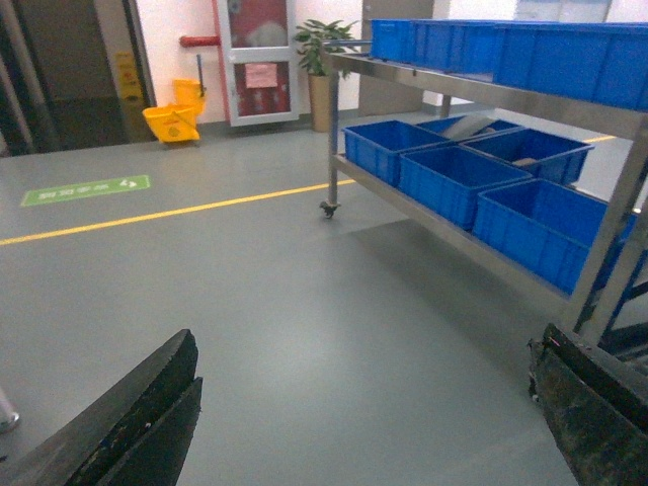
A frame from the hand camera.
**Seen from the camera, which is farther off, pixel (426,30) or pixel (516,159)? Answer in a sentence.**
Pixel (516,159) lies farther out.

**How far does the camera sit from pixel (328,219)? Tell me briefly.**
Looks like 2.43 m.

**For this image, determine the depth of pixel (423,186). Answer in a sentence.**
It's 1.64 m away.

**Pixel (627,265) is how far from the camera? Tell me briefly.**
0.93 m.

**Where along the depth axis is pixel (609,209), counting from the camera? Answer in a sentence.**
It's 0.96 m away.

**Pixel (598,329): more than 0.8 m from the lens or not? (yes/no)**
yes

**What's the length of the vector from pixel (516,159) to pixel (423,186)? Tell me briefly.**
Best guess: 0.78 m.

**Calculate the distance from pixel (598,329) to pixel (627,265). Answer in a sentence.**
I'd say 0.19 m.

